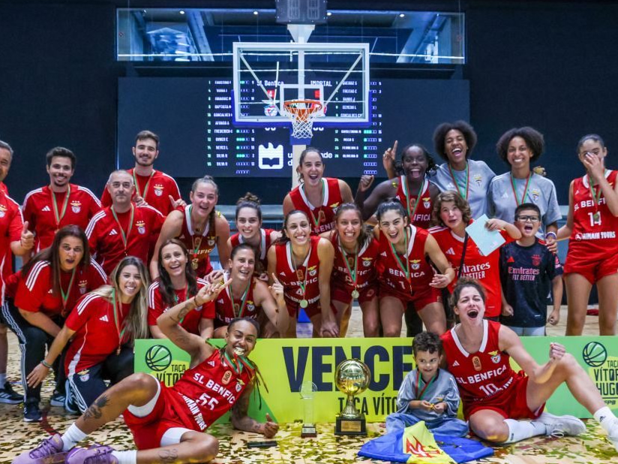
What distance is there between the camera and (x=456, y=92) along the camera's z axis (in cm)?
968

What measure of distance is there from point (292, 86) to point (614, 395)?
5.94 m

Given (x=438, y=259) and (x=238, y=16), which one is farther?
(x=238, y=16)

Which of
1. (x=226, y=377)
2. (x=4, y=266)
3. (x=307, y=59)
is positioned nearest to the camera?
(x=226, y=377)

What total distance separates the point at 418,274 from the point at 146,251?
2.00 meters

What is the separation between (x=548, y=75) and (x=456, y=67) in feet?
5.54

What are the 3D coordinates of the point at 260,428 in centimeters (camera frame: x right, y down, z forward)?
(-27, 110, 320)

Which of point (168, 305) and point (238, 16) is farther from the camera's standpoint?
point (238, 16)

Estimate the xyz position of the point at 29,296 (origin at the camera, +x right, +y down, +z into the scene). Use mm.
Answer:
(-1784, 414, 3583)

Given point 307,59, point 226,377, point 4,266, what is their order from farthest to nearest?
point 307,59, point 4,266, point 226,377

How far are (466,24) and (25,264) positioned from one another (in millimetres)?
8936

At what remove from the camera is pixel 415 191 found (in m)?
4.40

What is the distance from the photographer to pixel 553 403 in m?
3.54

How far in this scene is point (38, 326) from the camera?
3.64 m

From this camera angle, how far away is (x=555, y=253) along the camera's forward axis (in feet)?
13.8

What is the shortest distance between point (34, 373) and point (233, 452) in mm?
1344

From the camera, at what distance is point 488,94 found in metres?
10.3

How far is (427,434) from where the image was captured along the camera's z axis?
9.82 feet

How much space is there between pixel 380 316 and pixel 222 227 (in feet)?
4.35

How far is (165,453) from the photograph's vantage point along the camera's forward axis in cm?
265

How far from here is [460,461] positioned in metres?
2.77

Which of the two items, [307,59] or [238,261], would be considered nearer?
[238,261]

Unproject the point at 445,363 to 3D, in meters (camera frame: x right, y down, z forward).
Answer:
(0.78, 0.76, 3.33)
